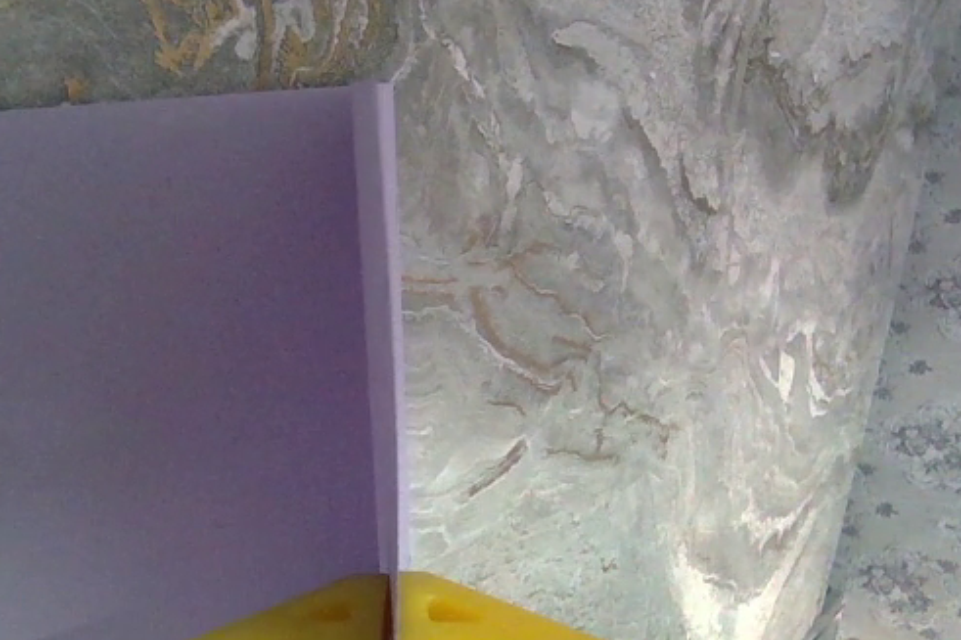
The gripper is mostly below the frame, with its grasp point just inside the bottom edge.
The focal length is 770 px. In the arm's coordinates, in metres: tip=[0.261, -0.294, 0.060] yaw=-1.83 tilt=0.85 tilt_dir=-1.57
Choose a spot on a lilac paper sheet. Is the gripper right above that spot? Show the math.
Lilac paper sheet: pixel (63, 339)
Where the gripper would land: (207, 515)
Offset right in the picture ≈ -0.018 m
Offset up in the picture ≈ 0.030 m
Picture right, in the arm's axes = (cos(yaw), sin(yaw)) = (cos(-1.83), sin(-1.83)) = (-0.256, -0.967)
Picture up, in the arm's axes = (-sin(yaw), cos(yaw)) = (0.967, -0.256)
Move = offset right × picture right + offset up × picture up = -0.018 × (-0.256, -0.967) + 0.030 × (0.967, -0.256) = (0.034, 0.010) m
Target = tip + move = (0.261, -0.294) + (0.034, 0.010) = (0.295, -0.284) m
Length of the move = √(0.034² + 0.010²) = 0.035 m
Lined up (within 0.02 m)? 0.035 ≥ 0.02, so no
